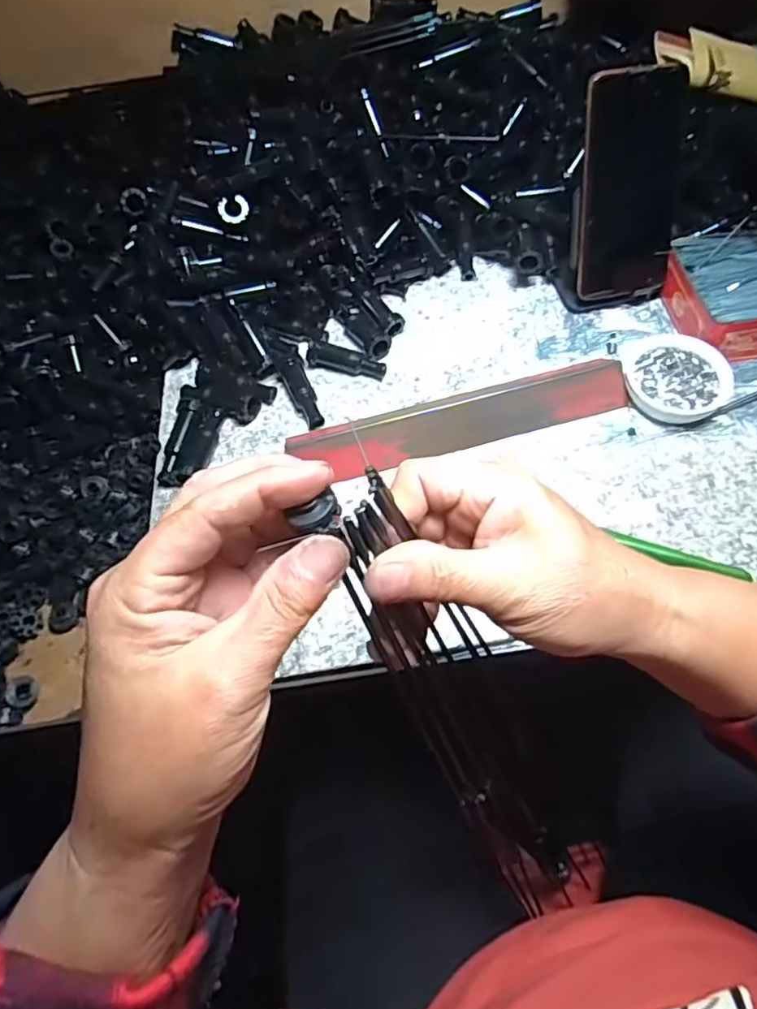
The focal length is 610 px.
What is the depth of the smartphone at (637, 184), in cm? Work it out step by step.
Edges: (638, 65), (613, 303)
Real span across the view ~ 18.5 cm
Span in the image = sqrt((638 - 613)**2 + (303 - 65)**2) = 239 px
Distance from the camera = focal length * real span / span in the image = 610 * 18.5 / 239 = 47.2 cm
